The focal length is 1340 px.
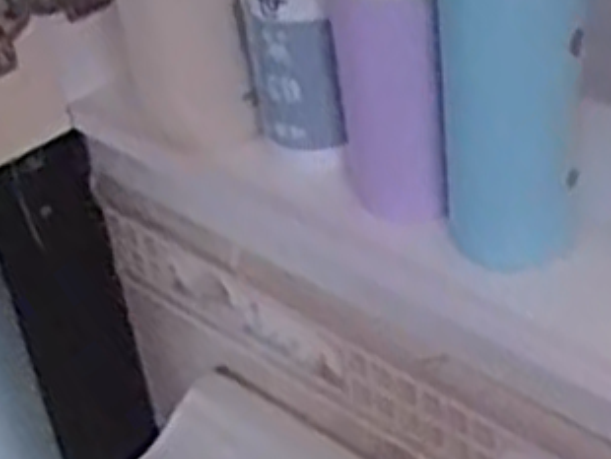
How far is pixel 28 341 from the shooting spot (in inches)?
37.26

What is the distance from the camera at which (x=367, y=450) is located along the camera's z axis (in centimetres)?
86.4

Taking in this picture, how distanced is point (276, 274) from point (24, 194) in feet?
0.563

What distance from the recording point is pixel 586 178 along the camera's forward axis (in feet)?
1.760

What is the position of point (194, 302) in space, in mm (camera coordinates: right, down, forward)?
(-74, 48, 905)

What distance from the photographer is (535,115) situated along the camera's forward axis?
0.516 metres

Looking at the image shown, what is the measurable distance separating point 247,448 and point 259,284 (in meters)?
0.152

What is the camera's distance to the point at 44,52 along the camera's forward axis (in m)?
0.663

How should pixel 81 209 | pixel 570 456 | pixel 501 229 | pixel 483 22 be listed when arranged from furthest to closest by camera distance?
pixel 81 209 > pixel 570 456 > pixel 501 229 > pixel 483 22

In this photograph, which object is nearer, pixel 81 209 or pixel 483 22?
pixel 483 22

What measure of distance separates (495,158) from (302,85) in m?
0.102

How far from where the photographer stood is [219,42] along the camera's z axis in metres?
0.635

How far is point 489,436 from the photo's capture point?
0.753m

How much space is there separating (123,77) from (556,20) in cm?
26.7

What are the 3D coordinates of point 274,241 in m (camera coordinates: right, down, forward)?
(-0.017, 0.007, 0.766)

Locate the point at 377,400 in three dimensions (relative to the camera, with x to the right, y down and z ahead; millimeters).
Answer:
(43, 103, 810)

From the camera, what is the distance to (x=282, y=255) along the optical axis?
778 millimetres

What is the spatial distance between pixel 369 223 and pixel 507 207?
0.094m

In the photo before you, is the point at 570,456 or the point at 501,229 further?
the point at 570,456

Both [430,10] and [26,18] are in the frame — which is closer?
[430,10]

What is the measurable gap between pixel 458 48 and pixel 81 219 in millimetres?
453

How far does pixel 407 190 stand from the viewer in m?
0.567

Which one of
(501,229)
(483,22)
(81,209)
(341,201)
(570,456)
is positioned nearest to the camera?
(483,22)
